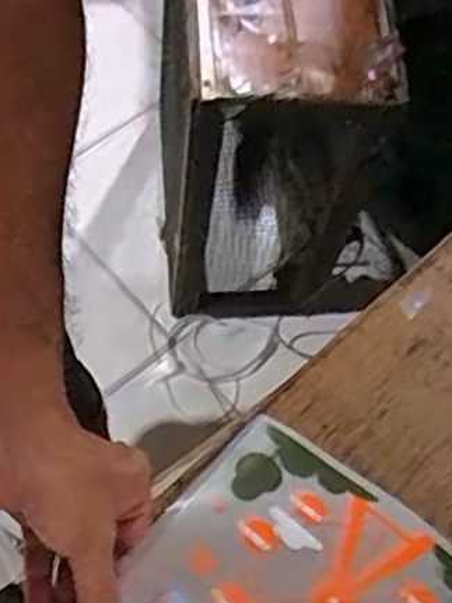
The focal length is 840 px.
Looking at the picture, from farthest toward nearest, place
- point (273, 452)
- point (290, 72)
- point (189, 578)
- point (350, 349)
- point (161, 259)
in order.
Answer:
point (161, 259), point (290, 72), point (350, 349), point (273, 452), point (189, 578)

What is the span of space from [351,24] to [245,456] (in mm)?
631

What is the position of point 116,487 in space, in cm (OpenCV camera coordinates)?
(-5.7, 9.6, 42.8)

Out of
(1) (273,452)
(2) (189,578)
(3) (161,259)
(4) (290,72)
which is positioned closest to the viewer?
(2) (189,578)

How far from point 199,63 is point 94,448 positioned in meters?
0.594

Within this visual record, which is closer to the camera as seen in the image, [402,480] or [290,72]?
[402,480]

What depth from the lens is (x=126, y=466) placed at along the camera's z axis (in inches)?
17.41

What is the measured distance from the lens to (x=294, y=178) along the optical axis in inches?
50.98

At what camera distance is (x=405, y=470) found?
0.547m

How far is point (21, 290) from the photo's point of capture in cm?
39.3

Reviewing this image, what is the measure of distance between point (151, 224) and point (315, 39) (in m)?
0.616

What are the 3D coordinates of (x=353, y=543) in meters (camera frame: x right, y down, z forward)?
(0.074, 0.142, 0.491)

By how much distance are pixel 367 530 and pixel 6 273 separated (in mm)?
262

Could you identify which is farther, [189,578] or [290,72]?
[290,72]

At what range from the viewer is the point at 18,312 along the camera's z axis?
0.394 m

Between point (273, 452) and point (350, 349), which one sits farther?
point (350, 349)

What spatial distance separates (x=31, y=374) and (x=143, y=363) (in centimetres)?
99.1

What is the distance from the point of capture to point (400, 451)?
1.814ft

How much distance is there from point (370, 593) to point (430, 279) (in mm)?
232

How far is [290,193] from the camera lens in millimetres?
1399

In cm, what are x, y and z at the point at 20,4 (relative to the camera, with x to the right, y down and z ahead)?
(-9.2, -13.2, 37.2)

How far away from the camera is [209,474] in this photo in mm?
502

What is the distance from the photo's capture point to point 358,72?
942 millimetres
